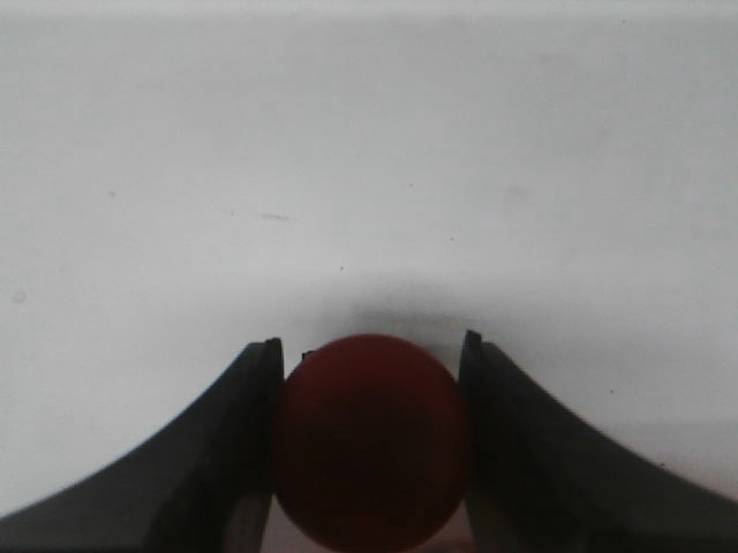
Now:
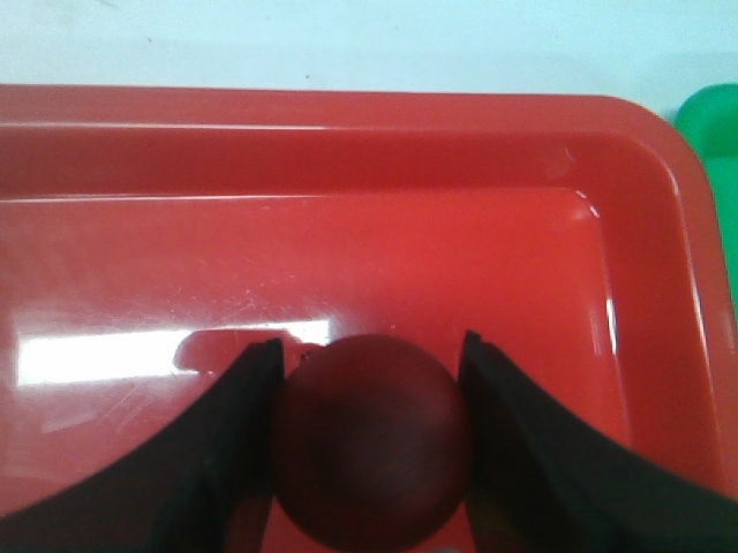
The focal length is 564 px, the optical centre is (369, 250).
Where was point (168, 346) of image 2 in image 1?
out of view
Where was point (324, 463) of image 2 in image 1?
moved
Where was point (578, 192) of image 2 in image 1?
out of view
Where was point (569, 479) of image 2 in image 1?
on the gripper
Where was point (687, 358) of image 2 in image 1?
out of view
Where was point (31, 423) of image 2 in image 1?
out of view
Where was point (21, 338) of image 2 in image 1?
out of view
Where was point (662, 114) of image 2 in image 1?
out of view
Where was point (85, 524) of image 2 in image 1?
on the gripper
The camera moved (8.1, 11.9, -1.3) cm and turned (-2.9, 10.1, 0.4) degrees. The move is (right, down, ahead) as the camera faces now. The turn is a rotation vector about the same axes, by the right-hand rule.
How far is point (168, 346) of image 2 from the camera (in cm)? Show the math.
Match in image 1: out of view, so can't triangulate
Depth by eye ≈ 18.0 cm
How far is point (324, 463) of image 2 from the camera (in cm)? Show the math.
Match in image 1: it moved, so can't triangulate
Depth by eye ≈ 9.7 cm
